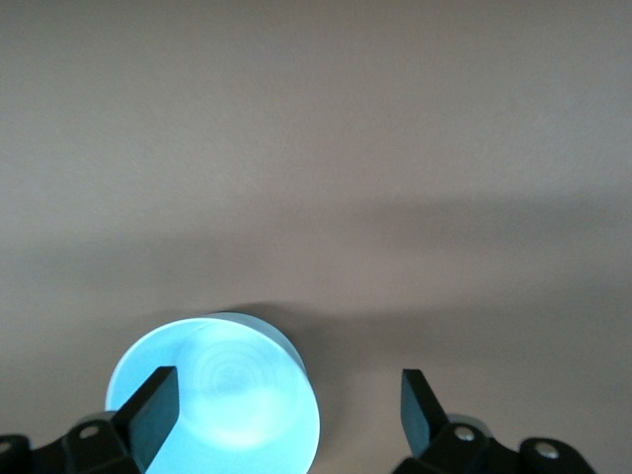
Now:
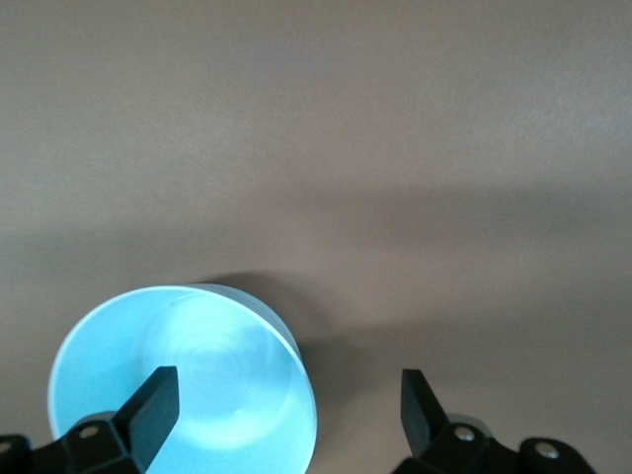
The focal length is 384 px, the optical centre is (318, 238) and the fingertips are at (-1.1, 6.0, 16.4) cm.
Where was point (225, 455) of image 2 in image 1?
[242, 456]
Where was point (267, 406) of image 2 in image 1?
[277, 412]
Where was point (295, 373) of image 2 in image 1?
[301, 384]
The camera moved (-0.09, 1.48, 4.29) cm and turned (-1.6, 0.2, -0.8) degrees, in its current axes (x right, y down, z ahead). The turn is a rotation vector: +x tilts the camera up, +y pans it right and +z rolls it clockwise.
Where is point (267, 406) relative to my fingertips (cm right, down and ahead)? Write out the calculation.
In image 1: (277, 412)
Lens distortion: small
Corrected for the turn = (277, 412) rotated by (1.6, -0.2, 0.8) degrees = (274, 399)
Parallax in x = 274 - 267 = 7 px, too small to triangulate
Estimated depth ~ 20.3 cm
Right of the camera = (x - centre x) * depth / focal length = (267 - 318) * 20.3 / 384 = -2.7 cm
Down from the camera = (y - centre y) * depth / focal length = (406 - 238) * 20.3 / 384 = 8.9 cm
From the fingertips = (right, down, depth) - fingertips = (-2.7, 8.9, 20.3) - (-1.1, 6.0, 16.4) = (-1.6, 2.9, 3.9) cm
Would the fingertips close on that exact spot? no
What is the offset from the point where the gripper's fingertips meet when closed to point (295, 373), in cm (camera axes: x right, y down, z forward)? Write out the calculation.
In image 1: (301, 384)
Lens distortion: small
Corrected for the turn = (301, 384) rotated by (1.6, -0.2, 0.8) degrees = (298, 372)
Parallax in x = 298 - 295 = 3 px, too small to triangulate
Estimated depth ~ 19.8 cm
Right of the camera = (x - centre x) * depth / focal length = (295 - 318) * 19.8 / 384 = -1.2 cm
Down from the camera = (y - centre y) * depth / focal length = (373 - 238) * 19.8 / 384 = 7.0 cm
From the fingertips = (right, down, depth) - fingertips = (-1.2, 7.0, 19.8) - (-1.1, 6.0, 16.4) = (-0.1, 1.0, 3.4) cm
Would the fingertips close on that exact spot? no
